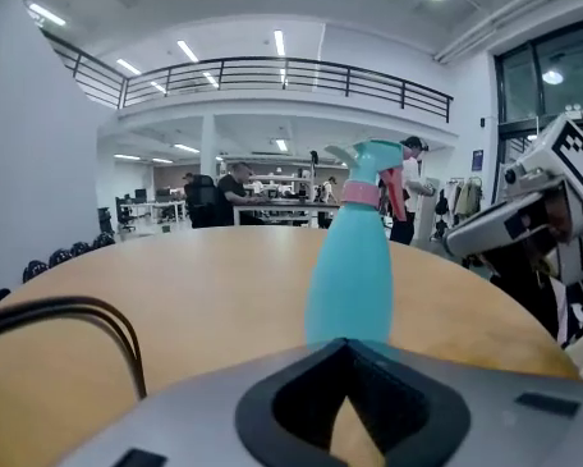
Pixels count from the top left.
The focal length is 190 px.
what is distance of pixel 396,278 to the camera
about 30.1 centimeters
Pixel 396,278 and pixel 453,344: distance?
about 17.7 centimeters
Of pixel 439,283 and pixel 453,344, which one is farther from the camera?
pixel 439,283
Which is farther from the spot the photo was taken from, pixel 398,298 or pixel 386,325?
pixel 398,298
